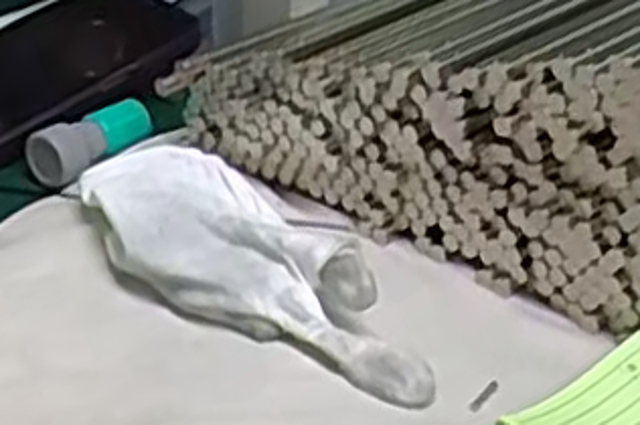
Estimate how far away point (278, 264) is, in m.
0.440
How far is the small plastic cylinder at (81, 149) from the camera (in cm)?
53.3
